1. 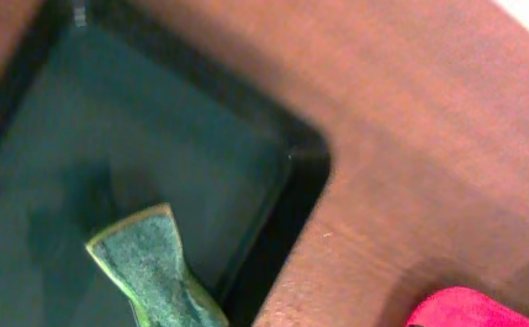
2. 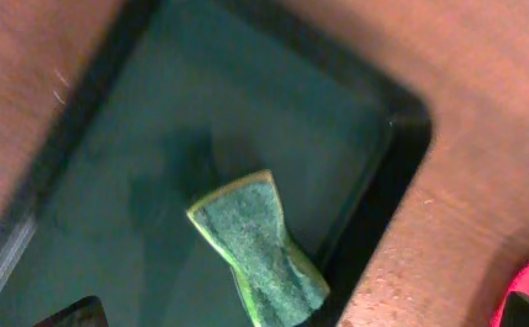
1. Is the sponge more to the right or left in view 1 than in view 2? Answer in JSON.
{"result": "left"}
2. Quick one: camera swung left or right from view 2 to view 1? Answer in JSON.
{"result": "right"}
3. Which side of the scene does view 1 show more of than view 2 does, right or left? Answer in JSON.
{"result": "right"}
